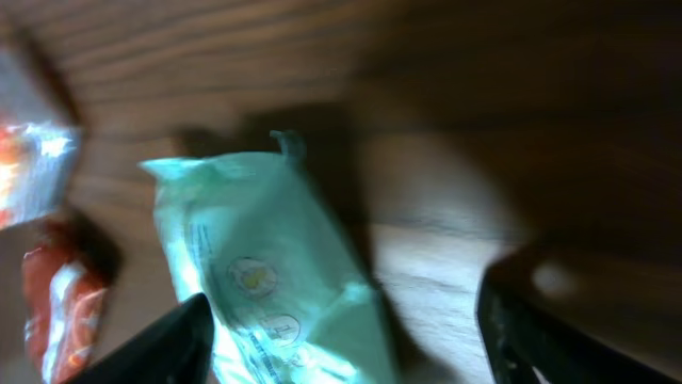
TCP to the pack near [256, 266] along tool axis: 9mm.
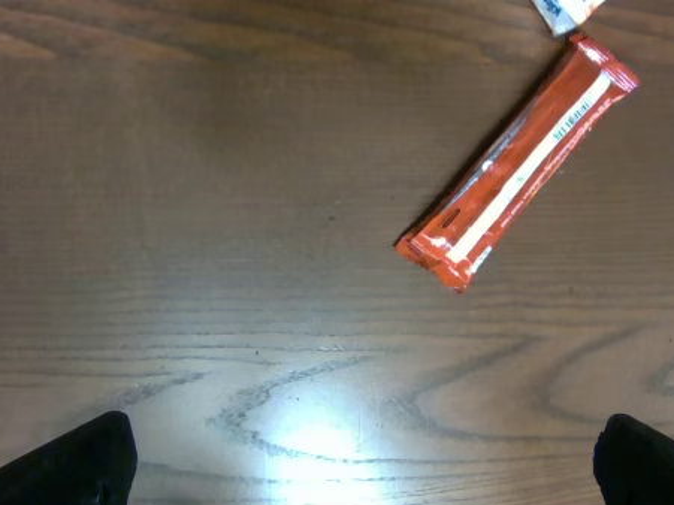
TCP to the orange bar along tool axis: 222mm.
